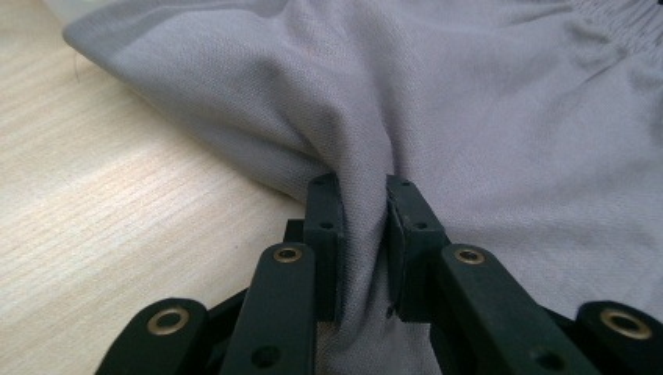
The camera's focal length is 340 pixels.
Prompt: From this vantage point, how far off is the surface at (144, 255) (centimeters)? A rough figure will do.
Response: ~11 centimeters

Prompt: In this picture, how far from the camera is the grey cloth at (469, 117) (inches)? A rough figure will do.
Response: ~4 inches

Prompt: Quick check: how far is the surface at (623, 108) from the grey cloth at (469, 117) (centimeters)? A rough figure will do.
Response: ~6 centimeters

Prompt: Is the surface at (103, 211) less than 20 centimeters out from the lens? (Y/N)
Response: Y

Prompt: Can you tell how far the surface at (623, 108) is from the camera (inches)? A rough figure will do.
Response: ~5 inches

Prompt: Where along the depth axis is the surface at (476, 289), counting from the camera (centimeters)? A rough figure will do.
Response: ~6 centimeters

